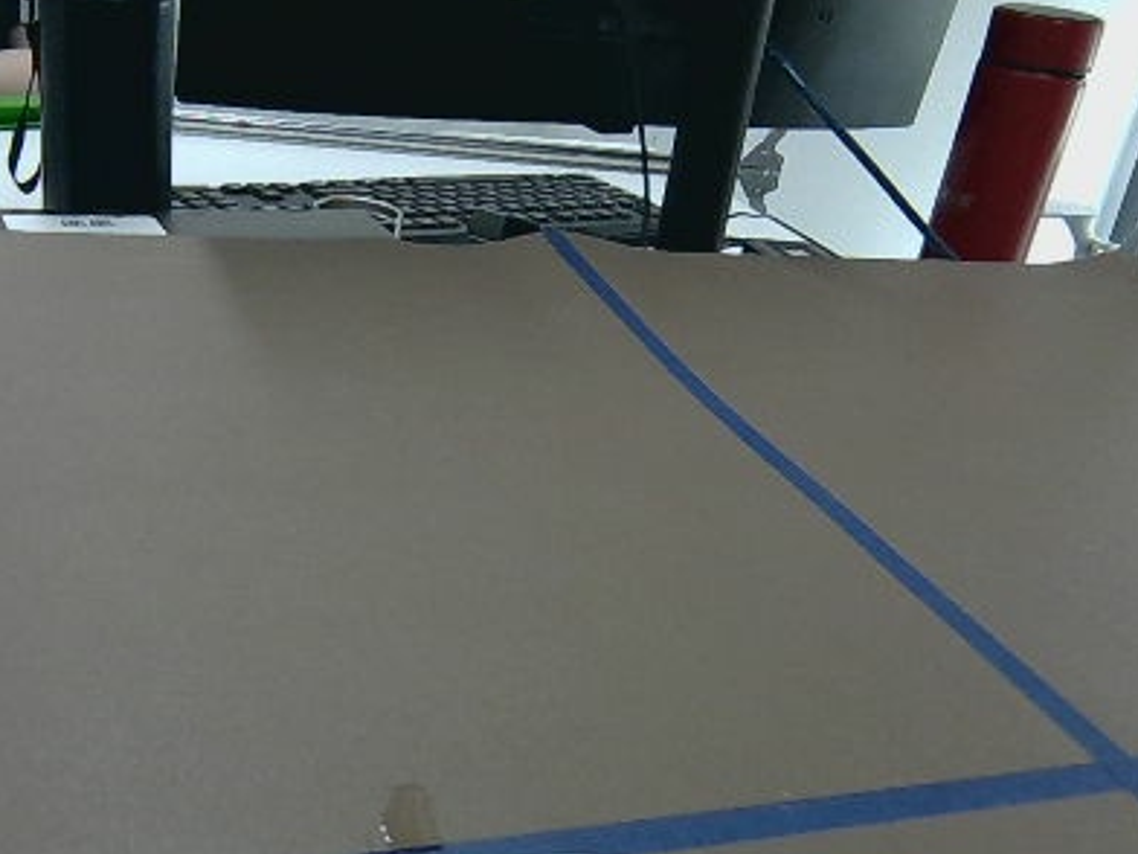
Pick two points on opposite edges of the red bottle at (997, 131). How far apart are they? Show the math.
Physical size ≈ 6.1 cm
Opposite edges: (958, 120), (1061, 151)
Apparent size = √((1061 - 958)² + (151 - 120)²) = 108 px
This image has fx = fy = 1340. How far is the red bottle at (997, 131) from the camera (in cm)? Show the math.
Depth = focal length × physical size / apparent size = 1340 × 6.1 / 108 = 75.7 cm
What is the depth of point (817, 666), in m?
0.347
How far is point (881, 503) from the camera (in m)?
0.438
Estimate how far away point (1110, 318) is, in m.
0.659
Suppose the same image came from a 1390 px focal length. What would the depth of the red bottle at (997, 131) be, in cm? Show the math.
Depth = focal length × physical size / apparent size = 1390 × 6.1 / 108 = 78.5 cm
